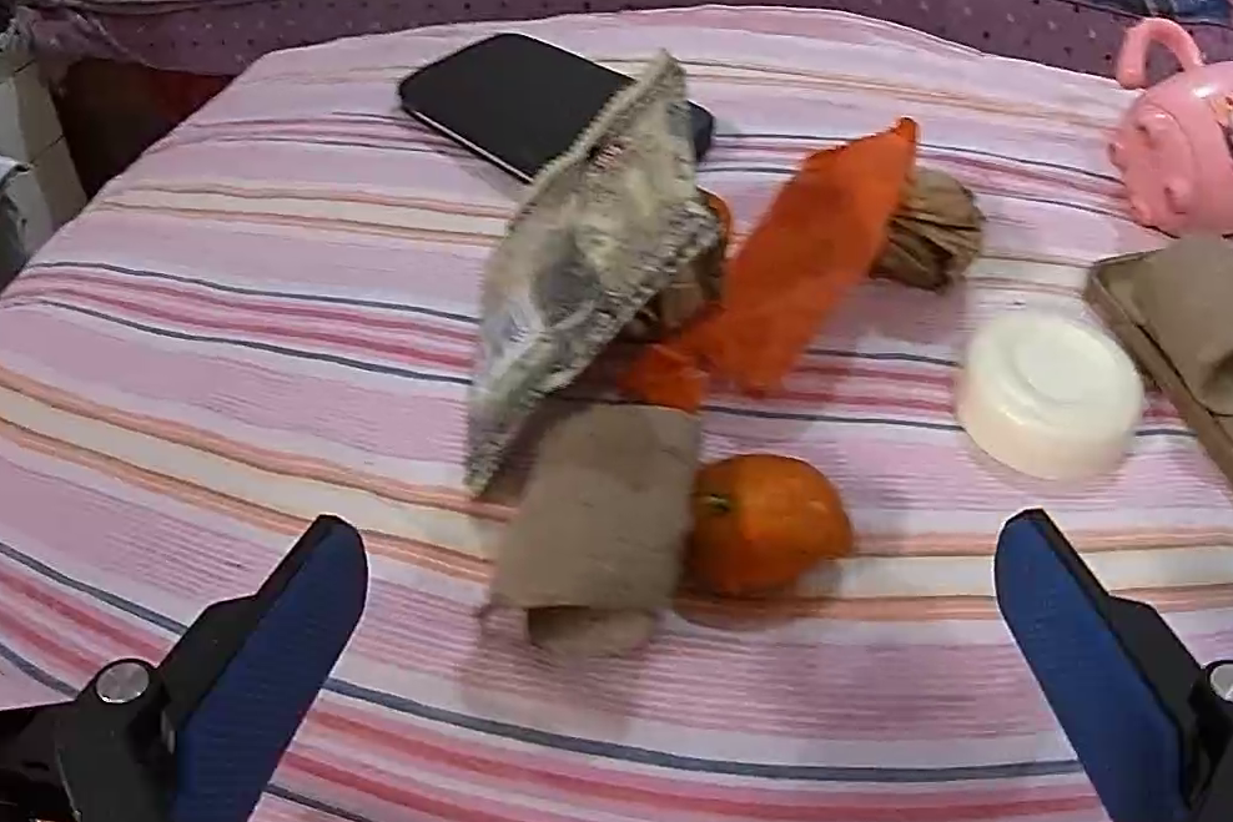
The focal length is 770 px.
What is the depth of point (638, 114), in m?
0.22
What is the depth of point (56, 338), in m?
0.23
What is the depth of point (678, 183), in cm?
17.9
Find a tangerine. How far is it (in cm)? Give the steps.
Position in the image: (768, 522)
Edges: (765, 598), (779, 455)
Apparent span = sqrt((779 - 765)^2 + (598 - 455)^2) = 144 px
True span ≈ 3.4 cm
Depth = focal length * true span / apparent span = 770 * 3.4 / 144 = 18.2 cm
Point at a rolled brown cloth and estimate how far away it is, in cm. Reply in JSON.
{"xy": [595, 525], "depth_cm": 15.4}
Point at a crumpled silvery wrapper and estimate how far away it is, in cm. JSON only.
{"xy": [588, 251], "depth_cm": 18.7}
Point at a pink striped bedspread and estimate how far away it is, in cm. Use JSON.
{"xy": [176, 288], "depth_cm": 25.7}
